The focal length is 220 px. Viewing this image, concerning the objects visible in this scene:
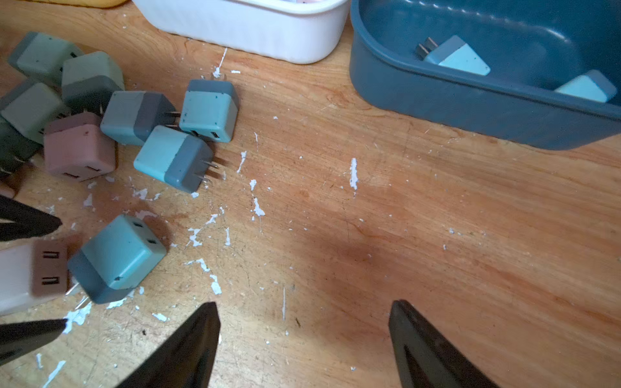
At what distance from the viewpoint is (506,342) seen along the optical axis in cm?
16.0

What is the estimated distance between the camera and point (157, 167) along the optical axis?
6.77 inches

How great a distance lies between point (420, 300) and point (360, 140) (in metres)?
0.14

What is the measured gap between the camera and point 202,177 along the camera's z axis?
18.6 cm

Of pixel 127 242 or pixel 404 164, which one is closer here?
pixel 127 242

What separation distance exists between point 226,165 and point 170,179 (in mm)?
47

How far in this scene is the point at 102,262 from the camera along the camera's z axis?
0.15 metres

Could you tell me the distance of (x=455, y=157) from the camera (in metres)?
0.20

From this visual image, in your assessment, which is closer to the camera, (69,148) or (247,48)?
(69,148)

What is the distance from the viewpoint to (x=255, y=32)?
202mm

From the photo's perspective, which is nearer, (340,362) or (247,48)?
(340,362)

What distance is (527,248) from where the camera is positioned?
0.585 ft

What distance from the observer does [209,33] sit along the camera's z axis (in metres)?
0.22

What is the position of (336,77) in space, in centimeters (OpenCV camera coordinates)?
(3.5, -10.9, 22.9)

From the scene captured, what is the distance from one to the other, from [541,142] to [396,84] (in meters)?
0.14

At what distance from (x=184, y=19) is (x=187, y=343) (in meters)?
0.26

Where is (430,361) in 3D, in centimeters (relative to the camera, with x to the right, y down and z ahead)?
(4.1, 5.2, 7.0)
